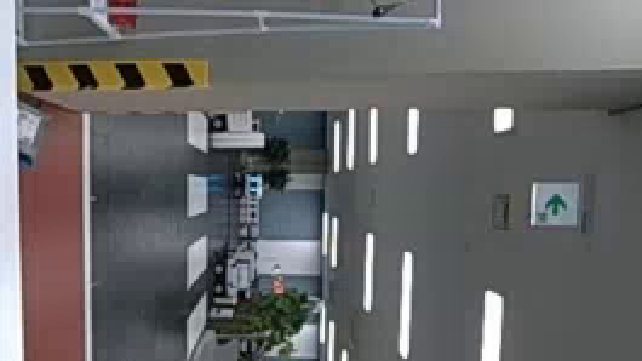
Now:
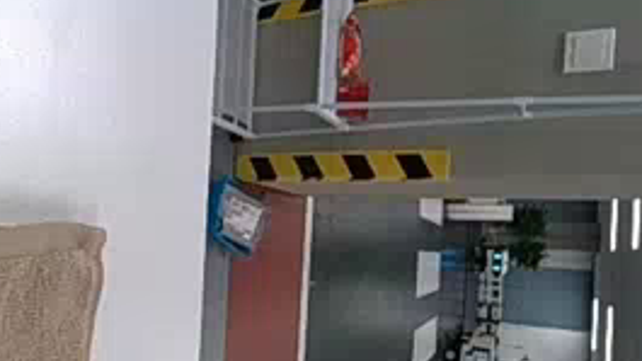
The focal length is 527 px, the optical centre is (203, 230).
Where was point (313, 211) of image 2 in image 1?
[90, 129]
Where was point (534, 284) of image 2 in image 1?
[282, 205]
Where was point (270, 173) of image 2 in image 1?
[46, 82]
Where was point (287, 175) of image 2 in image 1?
[63, 84]
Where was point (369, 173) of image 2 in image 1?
[140, 81]
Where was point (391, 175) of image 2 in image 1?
[159, 84]
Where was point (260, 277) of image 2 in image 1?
[42, 191]
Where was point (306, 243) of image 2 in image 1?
[85, 160]
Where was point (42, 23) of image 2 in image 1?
out of view
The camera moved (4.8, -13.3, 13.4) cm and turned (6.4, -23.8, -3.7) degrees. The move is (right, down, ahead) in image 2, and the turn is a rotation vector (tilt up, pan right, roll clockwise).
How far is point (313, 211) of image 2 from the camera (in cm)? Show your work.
Match in image 1: (90, 129)
Lens distortion: small
Corrected for the turn = (90, 129) rotated by (-6.4, 23.8, 3.7) degrees = (317, 190)
Disparity in y = 190 - 211 = -21 px
Pixels from centre = 190 - 230 = -40 px
Depth = (focal length * move down - pixels from centre * move ahead) / disparity = (527 * (-13.3) - (-40) * 13.4) / (-21) = (-7009.1 - (-536)) / (-21) = -6473.1 / (-21) = 308.2 cm
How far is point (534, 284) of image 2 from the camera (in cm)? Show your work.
Match in image 1: (282, 205)
Lens distortion: small
Corrected for the turn = (282, 205) rotated by (-6.4, 23.8, 3.7) degrees = (537, 280)
Disparity in y = 280 - 284 = -4 px, too small to triangulate
Estimated depth ≈ 1151.3 cm
